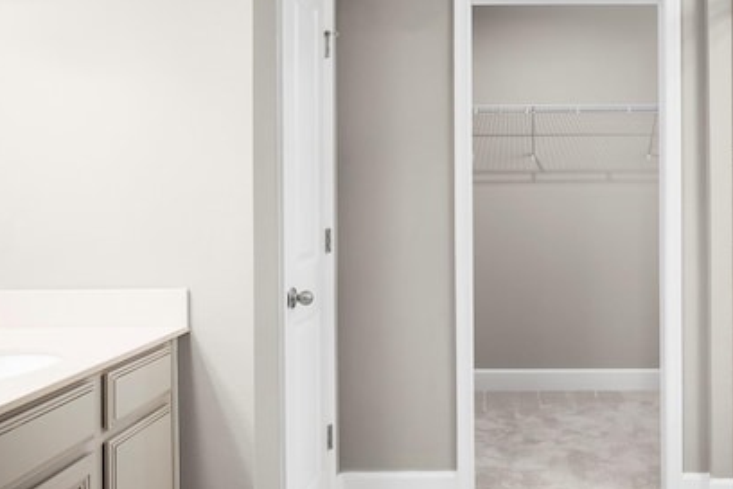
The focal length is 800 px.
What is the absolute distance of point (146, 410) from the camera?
6.79 feet

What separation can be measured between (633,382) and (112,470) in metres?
3.99

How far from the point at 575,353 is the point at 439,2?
2750 mm

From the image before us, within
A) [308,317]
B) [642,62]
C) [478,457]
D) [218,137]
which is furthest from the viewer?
[642,62]

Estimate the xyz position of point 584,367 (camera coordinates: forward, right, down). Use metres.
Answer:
(5.18, 1.39, 0.78)

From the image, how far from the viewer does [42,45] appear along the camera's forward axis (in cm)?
226

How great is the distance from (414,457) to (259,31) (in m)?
1.92

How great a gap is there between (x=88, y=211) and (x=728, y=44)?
2496 mm

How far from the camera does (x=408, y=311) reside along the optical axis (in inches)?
131

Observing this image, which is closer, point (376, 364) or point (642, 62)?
point (376, 364)

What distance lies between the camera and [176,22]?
2.22 metres

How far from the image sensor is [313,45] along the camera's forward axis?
2.92 meters

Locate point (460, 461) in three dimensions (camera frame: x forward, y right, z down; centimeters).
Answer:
(335, 39, 88)

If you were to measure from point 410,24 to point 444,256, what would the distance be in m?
0.97

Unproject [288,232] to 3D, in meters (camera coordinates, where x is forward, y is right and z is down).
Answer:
(2.61, -0.25, -0.04)

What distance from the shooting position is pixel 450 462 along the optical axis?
11.1 feet

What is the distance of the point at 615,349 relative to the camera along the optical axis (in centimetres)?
515

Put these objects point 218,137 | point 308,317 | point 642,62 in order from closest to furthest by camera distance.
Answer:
point 218,137 < point 308,317 < point 642,62

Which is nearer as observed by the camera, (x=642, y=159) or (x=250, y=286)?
(x=250, y=286)

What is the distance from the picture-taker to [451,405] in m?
3.36

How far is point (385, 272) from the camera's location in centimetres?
333

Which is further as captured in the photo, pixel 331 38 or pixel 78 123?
pixel 331 38

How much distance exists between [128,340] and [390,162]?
153 cm
